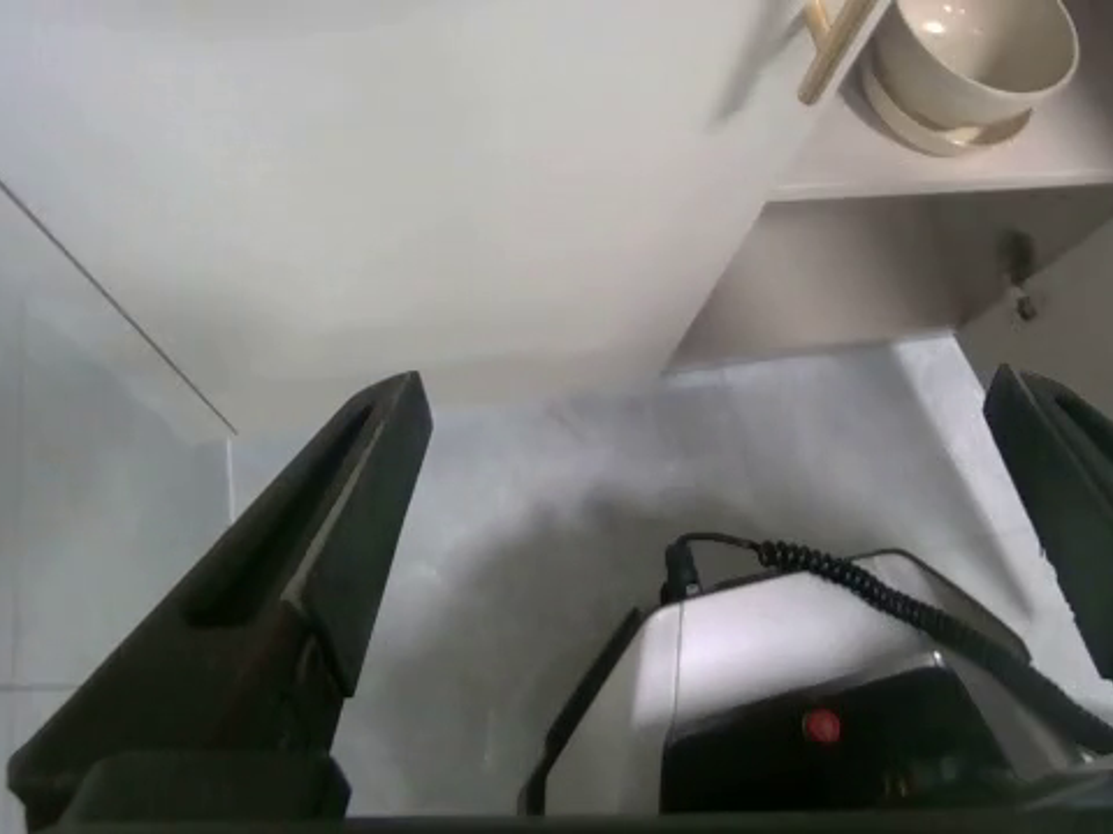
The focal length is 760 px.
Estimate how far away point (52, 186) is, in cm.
31.0
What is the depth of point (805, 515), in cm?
89.1
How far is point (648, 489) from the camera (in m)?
0.85
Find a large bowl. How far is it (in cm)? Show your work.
Location: (979, 56)
Edge pixels: (879, 63), (1077, 63)
Apparent span = 1077 - 879 = 198 px
True span: about 13.8 cm
Distance from the camera = focal length * true span / apparent span = 760 * 13.8 / 198 = 53.0 cm
